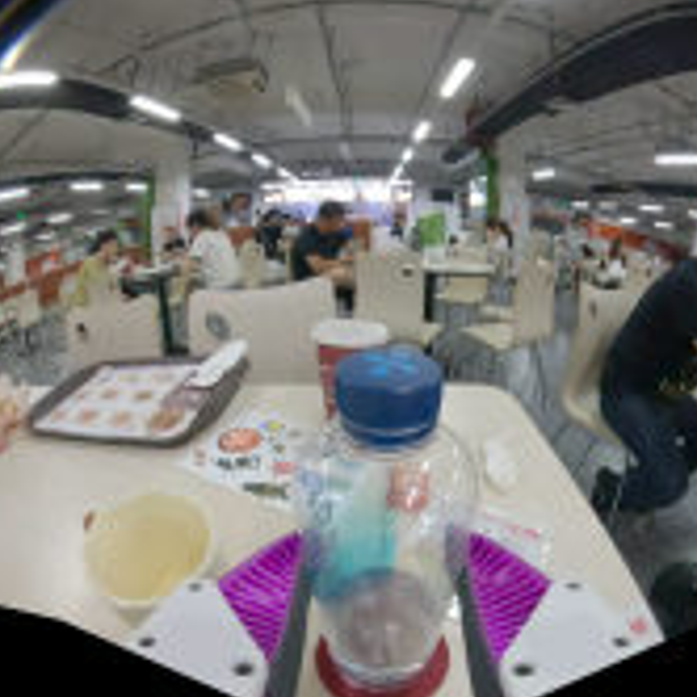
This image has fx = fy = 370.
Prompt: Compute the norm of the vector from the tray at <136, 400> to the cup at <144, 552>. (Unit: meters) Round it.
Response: 0.40 meters.

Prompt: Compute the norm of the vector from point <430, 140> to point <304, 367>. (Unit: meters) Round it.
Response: 7.86 meters.

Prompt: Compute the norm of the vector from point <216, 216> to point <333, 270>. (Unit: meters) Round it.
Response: 1.05 meters.

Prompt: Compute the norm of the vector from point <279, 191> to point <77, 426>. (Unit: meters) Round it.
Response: 7.98 meters.

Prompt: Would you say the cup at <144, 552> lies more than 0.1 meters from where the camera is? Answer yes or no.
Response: Yes.

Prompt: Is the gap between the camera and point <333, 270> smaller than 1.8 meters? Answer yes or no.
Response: No.

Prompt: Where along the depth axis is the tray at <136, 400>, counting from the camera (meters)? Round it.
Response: 0.53 meters.

